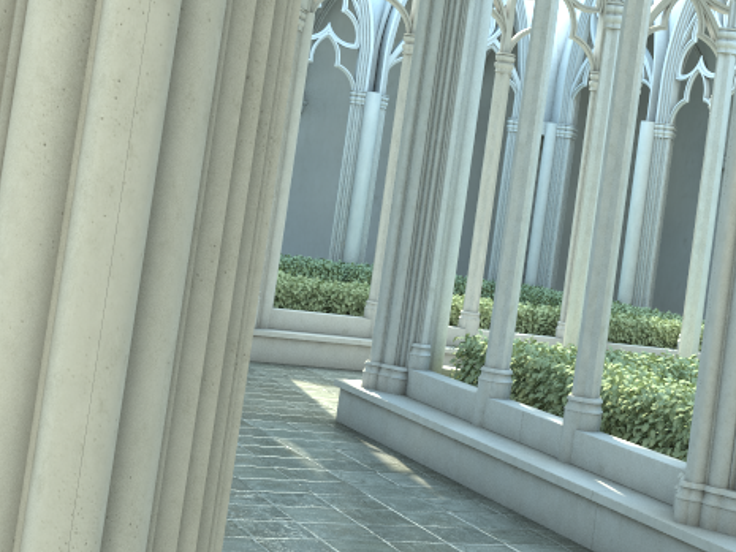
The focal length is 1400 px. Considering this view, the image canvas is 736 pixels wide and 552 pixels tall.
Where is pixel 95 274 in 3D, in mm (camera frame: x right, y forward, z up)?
(-431, 2270, 4)

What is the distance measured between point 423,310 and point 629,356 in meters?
1.77

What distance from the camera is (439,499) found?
9.50m

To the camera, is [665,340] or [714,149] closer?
[714,149]

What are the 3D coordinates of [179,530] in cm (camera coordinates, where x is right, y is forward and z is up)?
(-34, 259, -45)

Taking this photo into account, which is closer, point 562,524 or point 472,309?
point 562,524

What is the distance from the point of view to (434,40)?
11.9m

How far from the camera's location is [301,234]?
30.0m

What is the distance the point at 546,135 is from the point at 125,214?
24.9m

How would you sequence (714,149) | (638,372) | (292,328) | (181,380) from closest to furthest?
(181,380) < (638,372) < (714,149) < (292,328)

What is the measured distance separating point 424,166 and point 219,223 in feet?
31.0

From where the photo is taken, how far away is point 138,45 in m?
2.26

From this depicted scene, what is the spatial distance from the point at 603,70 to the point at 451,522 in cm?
541

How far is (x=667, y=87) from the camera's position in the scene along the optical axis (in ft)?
77.3

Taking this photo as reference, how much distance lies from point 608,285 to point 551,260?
17.4 metres

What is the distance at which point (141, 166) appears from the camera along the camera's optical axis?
89.8 inches

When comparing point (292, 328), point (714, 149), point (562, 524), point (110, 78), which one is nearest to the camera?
point (110, 78)

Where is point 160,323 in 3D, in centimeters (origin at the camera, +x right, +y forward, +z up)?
(-35, 241, -8)

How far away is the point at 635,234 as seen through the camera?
2370cm

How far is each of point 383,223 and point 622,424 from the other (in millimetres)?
7578

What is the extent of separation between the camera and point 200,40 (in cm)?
239

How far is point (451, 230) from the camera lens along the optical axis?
12097 millimetres

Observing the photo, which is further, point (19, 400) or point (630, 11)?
point (630, 11)
